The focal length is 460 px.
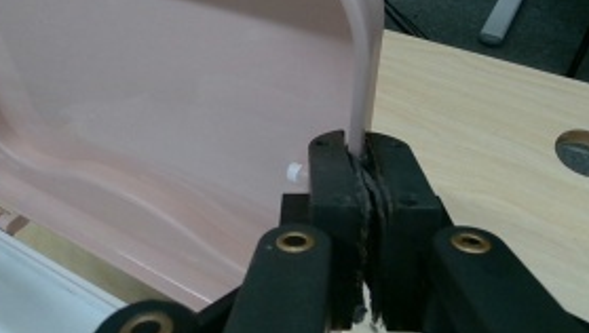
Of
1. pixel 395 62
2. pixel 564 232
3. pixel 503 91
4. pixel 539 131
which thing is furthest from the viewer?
pixel 395 62

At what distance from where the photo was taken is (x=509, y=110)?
0.40 metres

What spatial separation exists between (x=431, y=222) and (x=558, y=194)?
32.5cm

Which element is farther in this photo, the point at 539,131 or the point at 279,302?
the point at 539,131

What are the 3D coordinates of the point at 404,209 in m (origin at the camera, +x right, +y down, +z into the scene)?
(0.018, 0.007, 0.075)

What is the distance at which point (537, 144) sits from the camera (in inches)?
14.78

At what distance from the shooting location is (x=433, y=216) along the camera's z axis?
75 mm

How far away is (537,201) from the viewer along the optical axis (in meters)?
0.34

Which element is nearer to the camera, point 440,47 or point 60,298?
point 60,298

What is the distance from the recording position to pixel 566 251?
1.050 feet

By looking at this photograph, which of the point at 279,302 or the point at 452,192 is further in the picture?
the point at 452,192

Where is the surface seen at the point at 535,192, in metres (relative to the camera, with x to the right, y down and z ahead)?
(0.187, 0.020, 0.350)

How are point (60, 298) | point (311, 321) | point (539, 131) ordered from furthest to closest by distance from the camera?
point (539, 131), point (60, 298), point (311, 321)

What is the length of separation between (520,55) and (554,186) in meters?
1.12

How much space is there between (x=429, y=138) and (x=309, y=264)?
0.35 meters

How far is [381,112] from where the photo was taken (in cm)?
41.6

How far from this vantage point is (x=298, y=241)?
0.07 metres

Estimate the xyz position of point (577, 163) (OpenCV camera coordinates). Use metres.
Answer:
(0.234, -0.003, 0.369)

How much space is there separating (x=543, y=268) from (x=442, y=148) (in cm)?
12.0

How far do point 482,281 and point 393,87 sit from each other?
38.9cm

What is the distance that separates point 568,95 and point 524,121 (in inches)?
2.14

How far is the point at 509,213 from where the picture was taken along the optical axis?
0.34 meters

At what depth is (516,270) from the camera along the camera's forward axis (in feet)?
0.21
